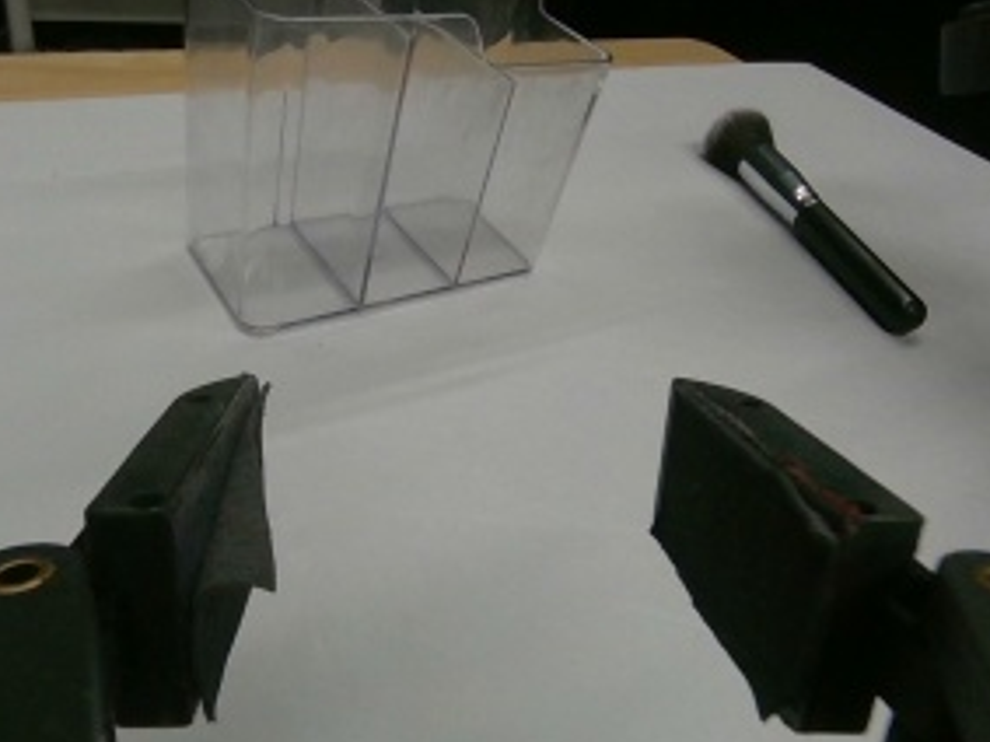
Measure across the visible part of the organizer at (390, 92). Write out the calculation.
Real size ≈ 13.0 cm
Opposite edges: (190, 155), (571, 155)
Apparent size = 571 − 190 = 381 px
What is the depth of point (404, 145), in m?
0.225
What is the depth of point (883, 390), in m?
0.294
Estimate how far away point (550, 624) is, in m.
0.192
